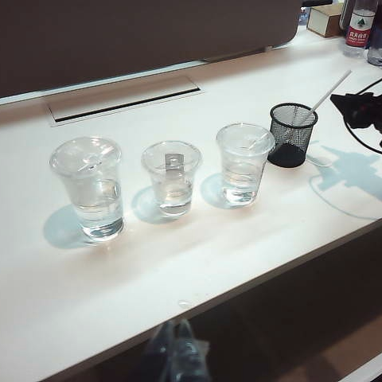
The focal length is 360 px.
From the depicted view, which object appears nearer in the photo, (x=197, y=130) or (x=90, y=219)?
(x=90, y=219)

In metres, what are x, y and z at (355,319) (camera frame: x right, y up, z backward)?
(0.551, -0.429, -1.182)

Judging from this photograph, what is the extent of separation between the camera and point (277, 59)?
1130 millimetres

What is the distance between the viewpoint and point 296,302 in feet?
4.035

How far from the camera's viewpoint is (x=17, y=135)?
2.685 feet

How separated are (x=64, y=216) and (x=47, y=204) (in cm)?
4.5

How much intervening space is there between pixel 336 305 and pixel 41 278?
102.3cm

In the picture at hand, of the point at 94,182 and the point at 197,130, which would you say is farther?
the point at 197,130

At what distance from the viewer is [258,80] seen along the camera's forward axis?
1019mm

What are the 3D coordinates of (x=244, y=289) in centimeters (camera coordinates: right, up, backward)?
(8.0, -14.6, -53.3)

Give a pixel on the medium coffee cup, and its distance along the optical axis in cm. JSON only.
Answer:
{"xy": [243, 163], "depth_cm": 58.2}

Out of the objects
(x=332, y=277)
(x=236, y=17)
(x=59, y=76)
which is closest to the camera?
(x=59, y=76)

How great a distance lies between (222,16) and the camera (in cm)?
101.1

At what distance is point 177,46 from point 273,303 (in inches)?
34.63

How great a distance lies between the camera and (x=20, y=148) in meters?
0.780

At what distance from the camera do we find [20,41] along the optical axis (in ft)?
2.746

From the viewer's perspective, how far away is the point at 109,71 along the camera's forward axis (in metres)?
0.977

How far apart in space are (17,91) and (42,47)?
12.5 cm
